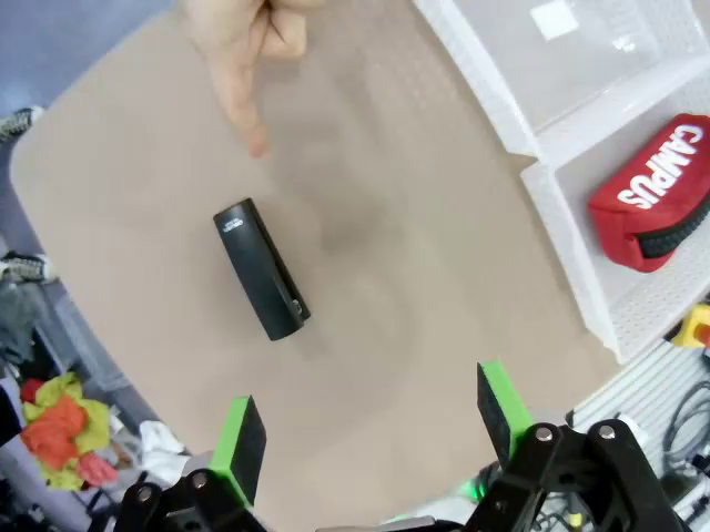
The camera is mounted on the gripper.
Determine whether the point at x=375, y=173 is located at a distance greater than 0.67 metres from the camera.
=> no
